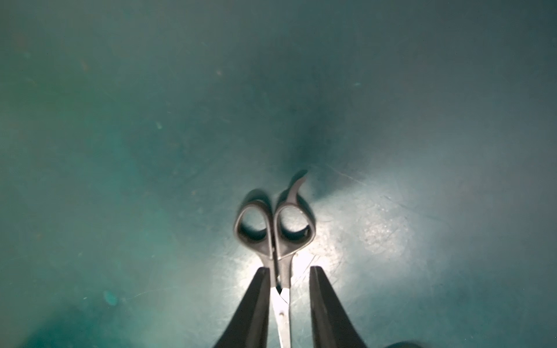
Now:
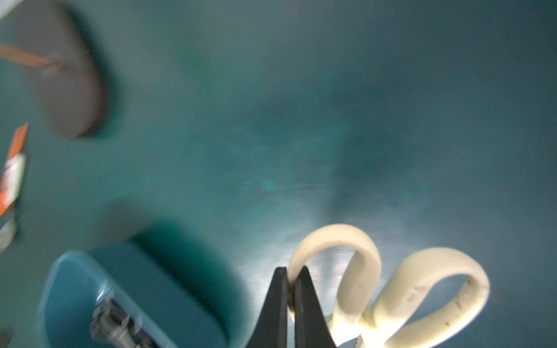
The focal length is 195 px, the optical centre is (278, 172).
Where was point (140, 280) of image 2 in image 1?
out of view
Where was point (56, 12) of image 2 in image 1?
out of view
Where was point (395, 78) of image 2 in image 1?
[202, 119]
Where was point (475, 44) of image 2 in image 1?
[293, 42]
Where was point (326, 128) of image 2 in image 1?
[142, 206]
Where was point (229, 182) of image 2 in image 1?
[57, 297]
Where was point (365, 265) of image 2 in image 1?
moved
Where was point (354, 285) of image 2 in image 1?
moved
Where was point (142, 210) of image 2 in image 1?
out of view
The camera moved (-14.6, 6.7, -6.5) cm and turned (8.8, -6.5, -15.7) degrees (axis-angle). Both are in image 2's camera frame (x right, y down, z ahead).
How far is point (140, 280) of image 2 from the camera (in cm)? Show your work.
Match in image 1: out of view, so can't triangulate
Depth ≈ 23.5 cm
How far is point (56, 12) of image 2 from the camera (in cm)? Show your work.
Match in image 1: out of view, so can't triangulate
Depth ≈ 30.0 cm
